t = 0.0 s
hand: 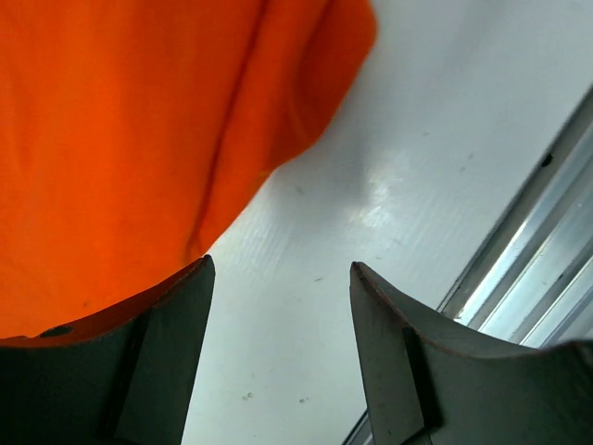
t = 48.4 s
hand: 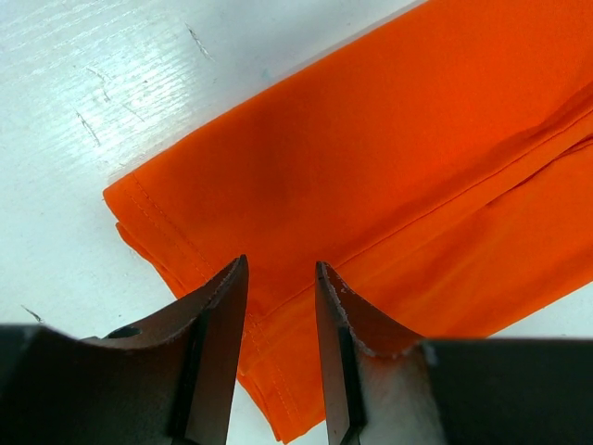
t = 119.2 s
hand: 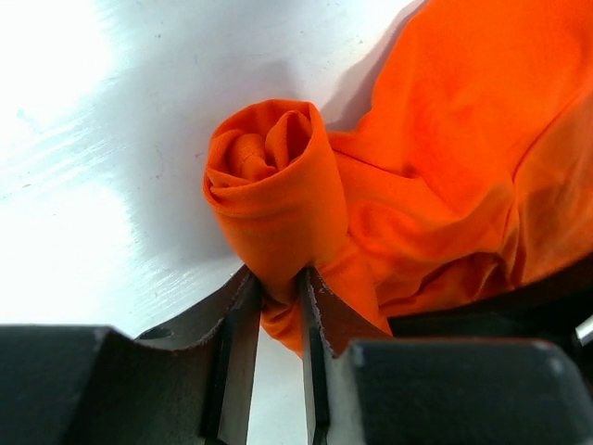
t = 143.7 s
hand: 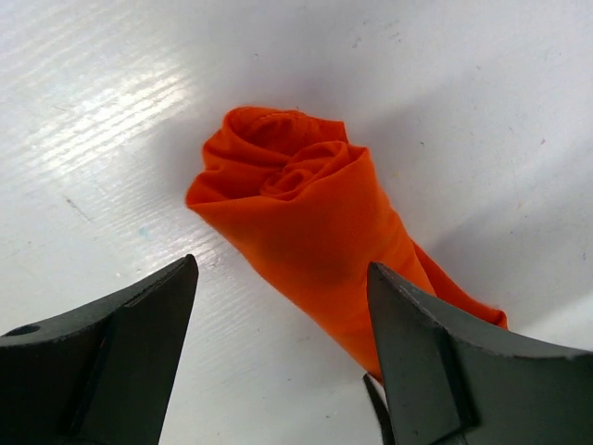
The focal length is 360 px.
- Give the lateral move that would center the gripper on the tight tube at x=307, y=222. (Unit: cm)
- Right 1.1 centimetres.
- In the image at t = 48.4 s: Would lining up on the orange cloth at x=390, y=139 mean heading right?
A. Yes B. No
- A. Yes
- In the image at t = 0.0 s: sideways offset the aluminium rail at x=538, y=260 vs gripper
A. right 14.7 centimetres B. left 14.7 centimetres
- A. right 14.7 centimetres
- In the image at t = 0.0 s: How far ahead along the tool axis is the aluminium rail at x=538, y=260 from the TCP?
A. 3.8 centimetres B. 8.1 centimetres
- A. 3.8 centimetres
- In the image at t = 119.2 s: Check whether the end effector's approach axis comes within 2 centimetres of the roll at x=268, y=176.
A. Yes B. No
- B. No
